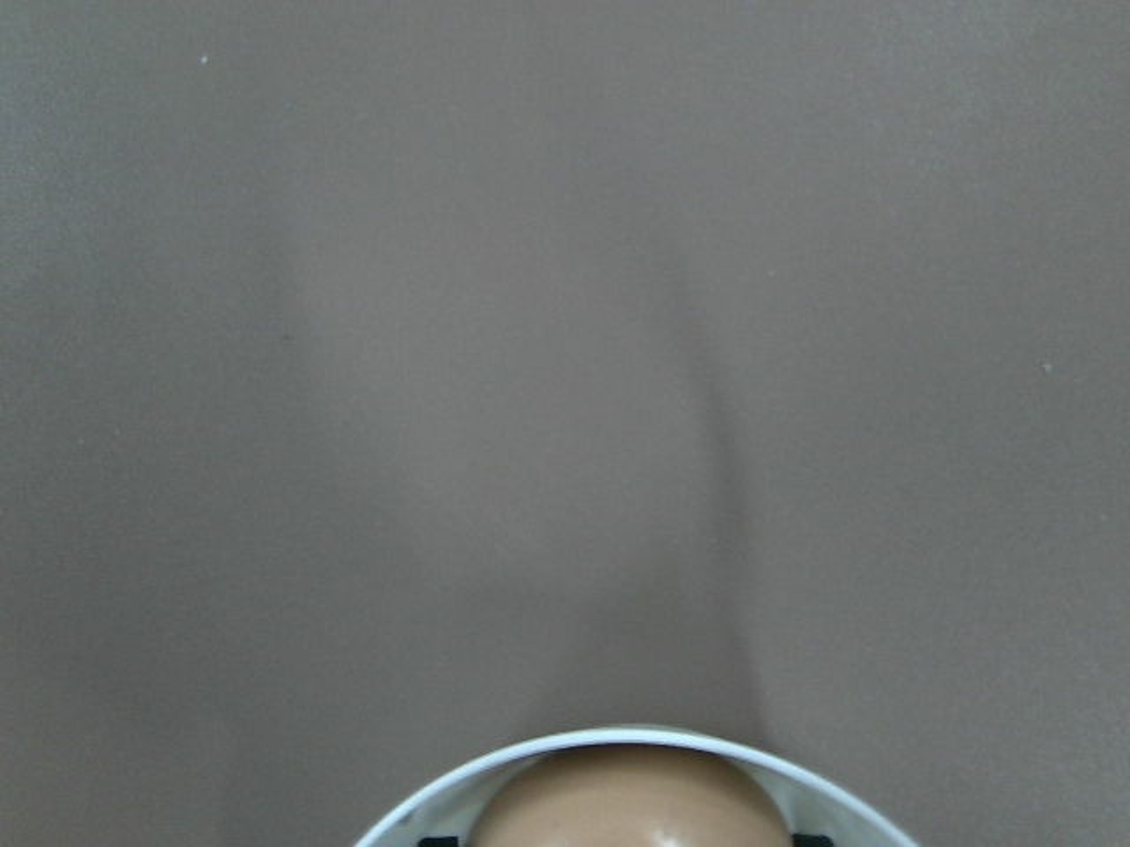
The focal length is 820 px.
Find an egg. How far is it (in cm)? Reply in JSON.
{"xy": [618, 794], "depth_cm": 14.6}
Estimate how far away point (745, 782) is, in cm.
15.7
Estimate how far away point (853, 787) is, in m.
0.167
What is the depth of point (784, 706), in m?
0.169
